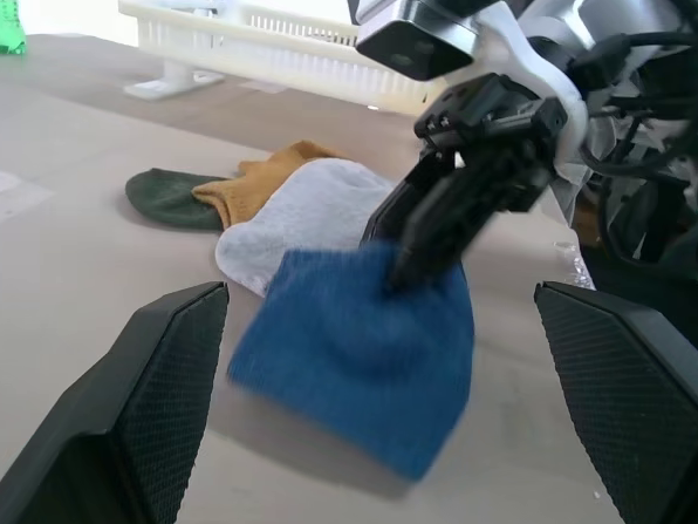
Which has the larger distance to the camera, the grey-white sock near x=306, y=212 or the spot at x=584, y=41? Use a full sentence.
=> Of the grey-white sock near x=306, y=212 and the spot at x=584, y=41, the more distant from the viewpoint is the grey-white sock near x=306, y=212.
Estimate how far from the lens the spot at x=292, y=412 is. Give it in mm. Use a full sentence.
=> The spot at x=292, y=412 has a depth from the camera of 176 mm.
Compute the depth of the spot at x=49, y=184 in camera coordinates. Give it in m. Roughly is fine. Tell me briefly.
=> The spot at x=49, y=184 sits 0.31 m from the camera.
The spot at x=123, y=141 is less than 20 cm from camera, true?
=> No.
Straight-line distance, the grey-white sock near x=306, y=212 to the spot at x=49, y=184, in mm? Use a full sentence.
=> A straight line from the grey-white sock near x=306, y=212 to the spot at x=49, y=184 would be 182 mm long.
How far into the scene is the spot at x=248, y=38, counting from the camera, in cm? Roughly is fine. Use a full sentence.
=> Looking through the camera, the spot at x=248, y=38 is about 41 cm away.
